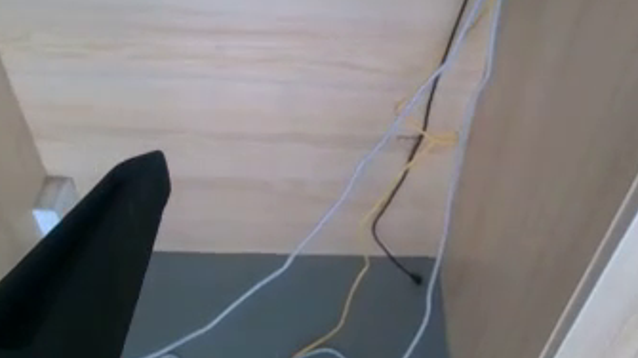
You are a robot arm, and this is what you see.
depth of point (259,160) ... 110 cm
closer to viewer point (372,59) vs point (379,267) ... point (372,59)
point (204,202) depth value ... 118 cm
range to point (421,210) ... 116 cm
Euclidean point (421,210)–point (204,202) ... 39 cm
point (256,130) → point (372,59) length ... 23 cm
